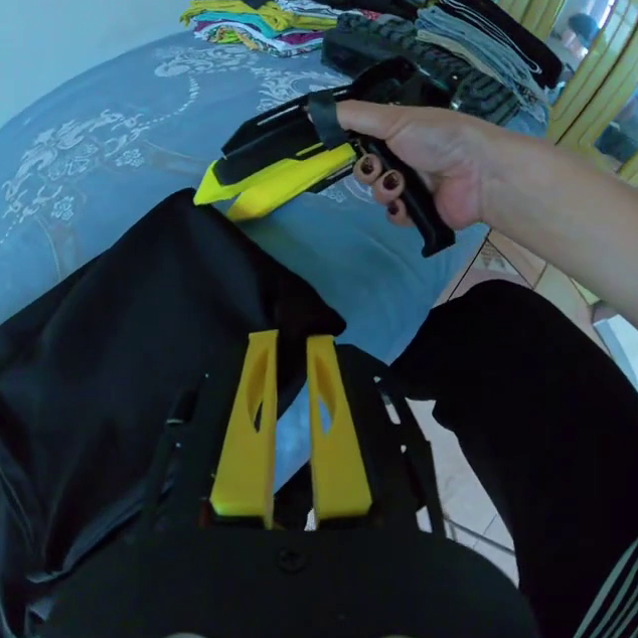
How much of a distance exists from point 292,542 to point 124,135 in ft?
2.415

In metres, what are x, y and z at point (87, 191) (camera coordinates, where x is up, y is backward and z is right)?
(0.249, -0.388, -0.420)

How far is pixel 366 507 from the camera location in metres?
0.061

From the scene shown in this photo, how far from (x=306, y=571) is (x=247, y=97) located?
30.14 inches

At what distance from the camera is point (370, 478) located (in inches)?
2.65

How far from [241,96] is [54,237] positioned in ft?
1.647

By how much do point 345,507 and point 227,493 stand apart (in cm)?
3.0

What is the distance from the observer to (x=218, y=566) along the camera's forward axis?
0.040 m

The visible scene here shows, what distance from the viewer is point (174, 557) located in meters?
0.040

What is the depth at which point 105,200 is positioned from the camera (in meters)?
0.383

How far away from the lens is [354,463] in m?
0.072

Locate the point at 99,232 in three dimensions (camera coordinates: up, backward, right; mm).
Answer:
(146, -358, -345)

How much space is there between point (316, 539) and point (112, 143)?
0.730 m

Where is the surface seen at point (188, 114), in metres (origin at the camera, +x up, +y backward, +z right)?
(0.458, -0.494, -0.272)

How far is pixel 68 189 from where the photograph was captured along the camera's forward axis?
0.387 metres

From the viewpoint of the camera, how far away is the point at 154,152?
0.437 meters

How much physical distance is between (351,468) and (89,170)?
2.198ft

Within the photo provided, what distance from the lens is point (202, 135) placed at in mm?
465
